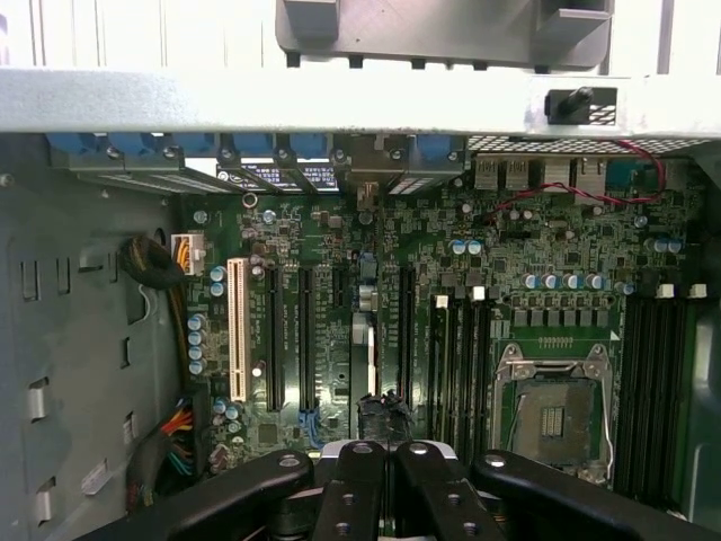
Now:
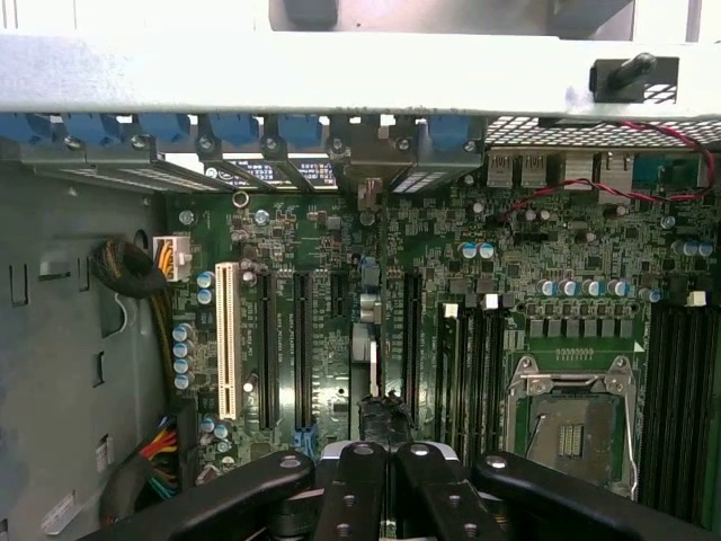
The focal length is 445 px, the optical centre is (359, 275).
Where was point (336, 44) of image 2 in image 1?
[336, 78]
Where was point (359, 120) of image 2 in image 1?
[359, 135]
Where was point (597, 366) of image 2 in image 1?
[576, 353]
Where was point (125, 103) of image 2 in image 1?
[170, 124]
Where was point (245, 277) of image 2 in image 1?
[254, 272]
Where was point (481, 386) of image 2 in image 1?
[470, 371]
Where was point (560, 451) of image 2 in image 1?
[543, 431]
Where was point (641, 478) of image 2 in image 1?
[617, 456]
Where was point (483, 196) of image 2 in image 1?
[472, 197]
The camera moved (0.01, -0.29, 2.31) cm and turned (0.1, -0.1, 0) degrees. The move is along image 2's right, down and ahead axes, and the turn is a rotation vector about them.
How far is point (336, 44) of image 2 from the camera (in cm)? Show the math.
Same point in image 1: (336, 78)
Lens distortion: small
Corrected for the turn = (336, 78) rotated by (-0.1, 0.1, 0) degrees = (337, 79)
Disparity in y = 79 - 44 = 35 px
Pixels from centre = 79 - 275 = -196 px
Depth = (focal length · move down - pixels from centre · move ahead) / disparity = (445 · (-0.29) - (-196) · 2.31) / 35 = (-129.05 - (-452.76)) / 35 = 323.71 / 35 = 9.2 cm
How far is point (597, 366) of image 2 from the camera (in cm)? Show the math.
Same point in image 1: (576, 353)
Lens distortion: small
Corrected for the turn = (576, 353) rotated by (-0.1, 0.1, 0) degrees = (577, 354)
Disparity in x = 577 - 597 = -20 px
Pixels from centre = 577 - 359 = 218 px
Depth = (focal length · move right - pixels from centre · move ahead) / disparity = (445 · 0.01 - 218 · 2.31) / (-20) = (4.45 - 503.58) / (-20) = -499.13 / (-20) = 25.0 cm
